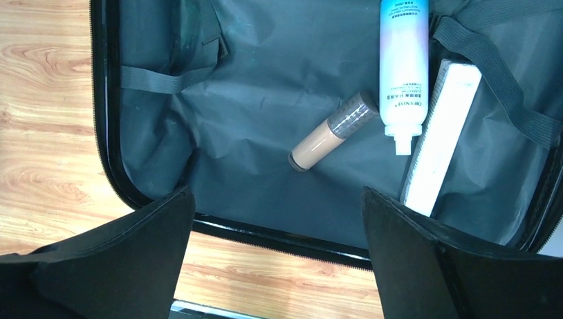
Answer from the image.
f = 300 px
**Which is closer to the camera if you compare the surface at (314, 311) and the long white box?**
long white box

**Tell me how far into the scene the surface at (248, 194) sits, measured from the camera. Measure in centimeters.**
34.8

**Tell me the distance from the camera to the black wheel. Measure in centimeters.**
No black wheel in this image

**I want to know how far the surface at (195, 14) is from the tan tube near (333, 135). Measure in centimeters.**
22.5

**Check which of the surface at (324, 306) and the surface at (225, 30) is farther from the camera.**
surface at (324, 306)

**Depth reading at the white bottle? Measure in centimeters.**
27.8

